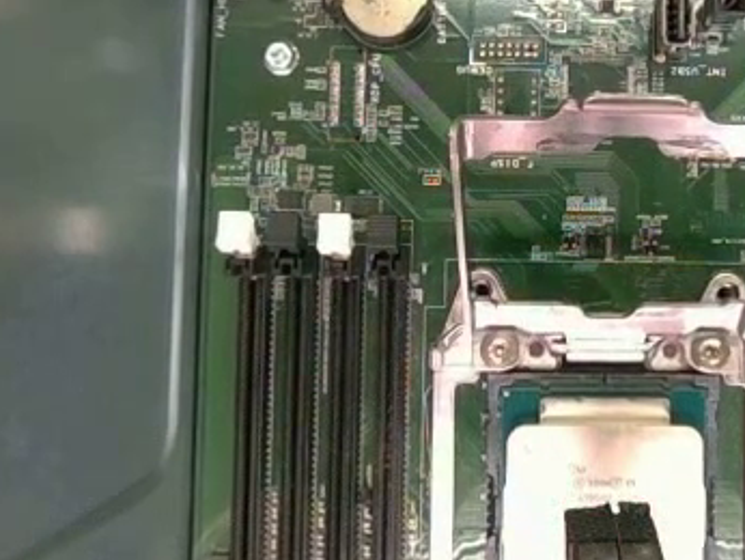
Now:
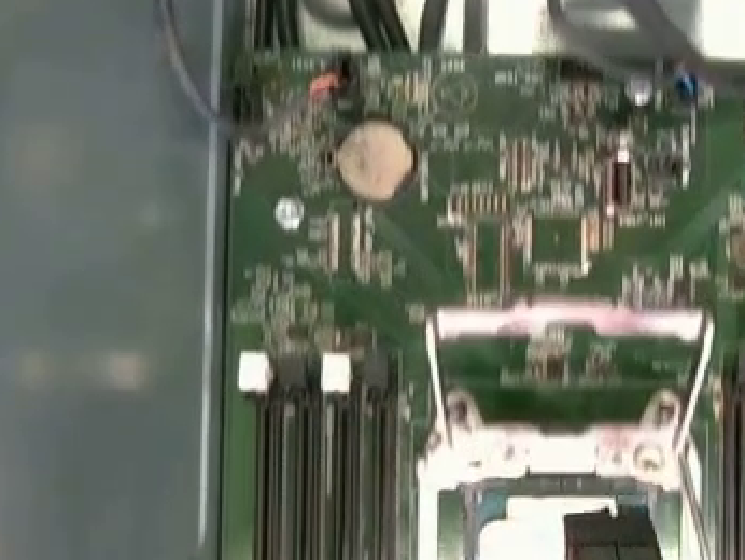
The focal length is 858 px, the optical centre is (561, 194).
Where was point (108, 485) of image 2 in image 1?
[43, 331]
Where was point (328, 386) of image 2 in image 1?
[325, 250]
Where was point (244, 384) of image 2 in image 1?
[223, 247]
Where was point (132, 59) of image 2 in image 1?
out of view
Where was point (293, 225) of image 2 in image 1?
[286, 72]
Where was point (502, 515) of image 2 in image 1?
[534, 417]
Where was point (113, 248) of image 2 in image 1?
[55, 30]
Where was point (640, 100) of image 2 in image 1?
out of view
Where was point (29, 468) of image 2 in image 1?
out of view
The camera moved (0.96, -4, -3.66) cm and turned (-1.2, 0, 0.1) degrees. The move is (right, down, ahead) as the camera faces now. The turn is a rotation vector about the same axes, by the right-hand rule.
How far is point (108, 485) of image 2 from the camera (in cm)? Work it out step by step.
Same point in image 1: (43, 331)
Lens distortion: small
Without the rotation = (43, 331) rotated by (1.2, 0, -0.1) degrees = (45, 314)
Parallax in y = 314 - 485 = -171 px
Pixels from centre = 314 - 194 = 120 px
Depth = (focal length * move down - pixels from centre * move ahead) / parallax = (858 * (-4) - 120 * (-3.66)) / (-171) = (-3432 - (-439.2)) / (-171) = -2992.8 / (-171) = 17.5 cm
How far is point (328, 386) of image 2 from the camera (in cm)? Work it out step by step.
Same point in image 1: (325, 250)
Lens distortion: small
Without the rotation = (325, 250) rotated by (1.2, 0, -0.1) degrees = (325, 232)
Parallax in y = 232 - 386 = -154 px
Pixels from centre = 232 - 194 = 38 px
Depth = (focal length * move down - pixels from centre * move ahead) / parallax = (858 * (-4) - 38 * (-3.66)) / (-154) = (-3432 - (-139.08)) / (-154) = -3292.92 / (-154) = 21.4 cm
